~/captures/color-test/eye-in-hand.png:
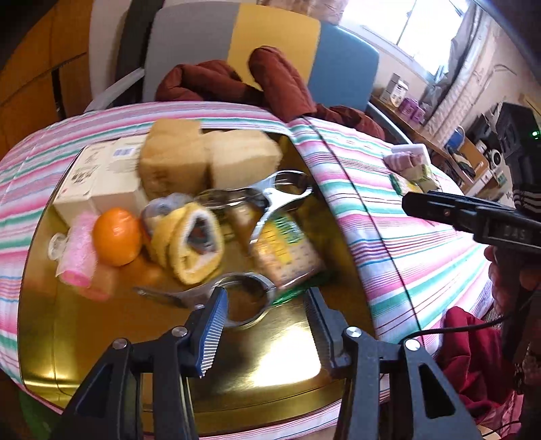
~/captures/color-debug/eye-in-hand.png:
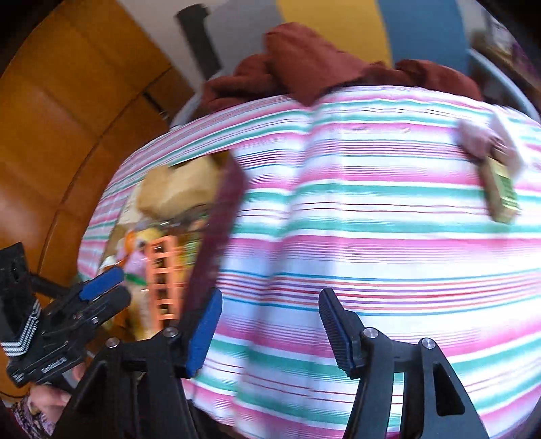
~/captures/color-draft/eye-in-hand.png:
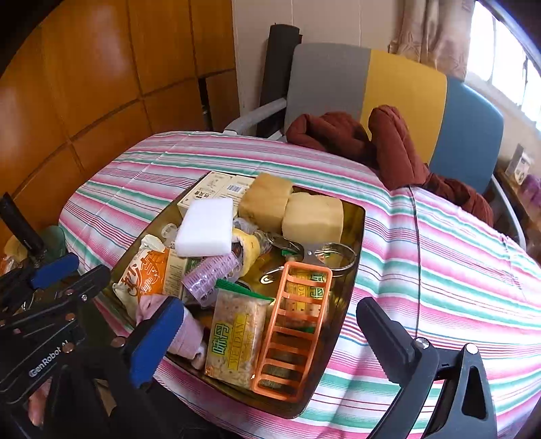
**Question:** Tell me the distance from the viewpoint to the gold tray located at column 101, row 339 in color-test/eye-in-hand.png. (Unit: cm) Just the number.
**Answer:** 11.8

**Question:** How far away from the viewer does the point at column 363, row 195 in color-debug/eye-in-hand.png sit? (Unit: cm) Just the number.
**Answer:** 19.6

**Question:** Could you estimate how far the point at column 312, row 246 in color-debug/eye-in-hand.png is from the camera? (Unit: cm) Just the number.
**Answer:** 19.3

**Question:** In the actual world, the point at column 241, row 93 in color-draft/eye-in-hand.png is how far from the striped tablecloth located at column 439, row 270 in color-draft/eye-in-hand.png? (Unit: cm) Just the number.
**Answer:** 145.7

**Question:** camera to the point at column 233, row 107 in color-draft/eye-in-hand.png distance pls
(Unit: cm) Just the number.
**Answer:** 117.8

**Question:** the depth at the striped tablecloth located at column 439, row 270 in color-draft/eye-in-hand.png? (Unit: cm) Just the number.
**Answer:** 25.7

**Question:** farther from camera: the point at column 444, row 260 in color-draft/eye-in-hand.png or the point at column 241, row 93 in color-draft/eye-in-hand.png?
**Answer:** point at column 241, row 93 in color-draft/eye-in-hand.png

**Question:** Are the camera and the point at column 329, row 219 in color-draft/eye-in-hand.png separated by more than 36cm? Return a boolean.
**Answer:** False

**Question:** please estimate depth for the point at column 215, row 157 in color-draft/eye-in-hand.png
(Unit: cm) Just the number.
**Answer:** 49.5

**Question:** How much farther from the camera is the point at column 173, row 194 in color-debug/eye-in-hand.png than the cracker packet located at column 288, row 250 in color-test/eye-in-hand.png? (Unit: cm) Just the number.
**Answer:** 5.5

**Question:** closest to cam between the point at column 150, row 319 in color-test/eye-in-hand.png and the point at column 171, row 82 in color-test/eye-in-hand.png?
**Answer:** point at column 150, row 319 in color-test/eye-in-hand.png

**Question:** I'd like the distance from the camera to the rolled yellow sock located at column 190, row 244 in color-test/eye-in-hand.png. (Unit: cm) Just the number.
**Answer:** 14.5

